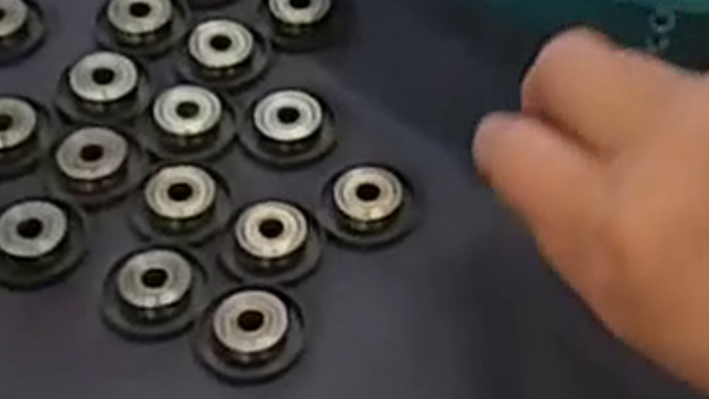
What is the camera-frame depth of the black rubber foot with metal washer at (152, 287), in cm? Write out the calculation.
Edges: (105, 293), (198, 293)
Physical span across the line of sight ≈ 2.9 cm
Span in pixels = 198 − 105 = 93 px
Focal length ≈ 1450 px
Distance = focal length × physical span / span in pixels = 1450 × 2.9 / 93 = 45.2 cm
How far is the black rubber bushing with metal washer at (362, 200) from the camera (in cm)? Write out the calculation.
Edges: (324, 205), (412, 205)
Physical span across the line of sight ≈ 2.8 cm
Span in pixels = 412 − 324 = 88 px
Distance = focal length × physical span / span in pixels = 1450 × 2.8 / 88 = 46.1 cm
